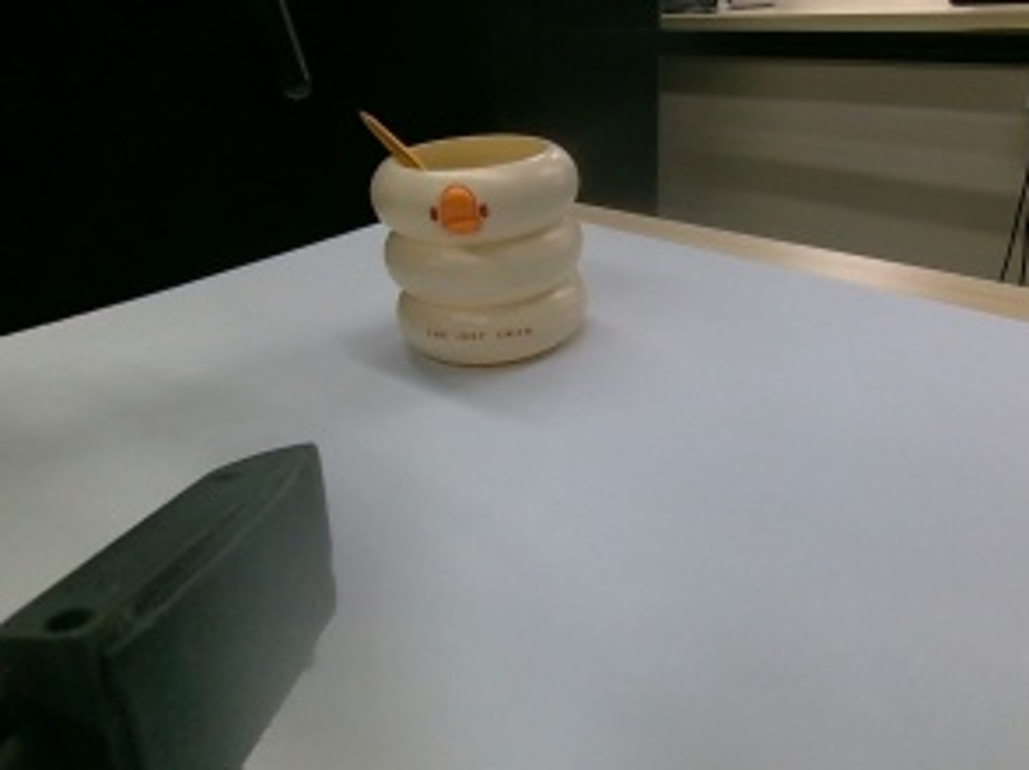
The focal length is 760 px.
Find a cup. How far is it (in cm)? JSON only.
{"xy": [477, 257], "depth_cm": 35.5}
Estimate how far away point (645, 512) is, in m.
0.280
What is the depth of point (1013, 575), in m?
0.241
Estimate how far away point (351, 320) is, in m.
0.454
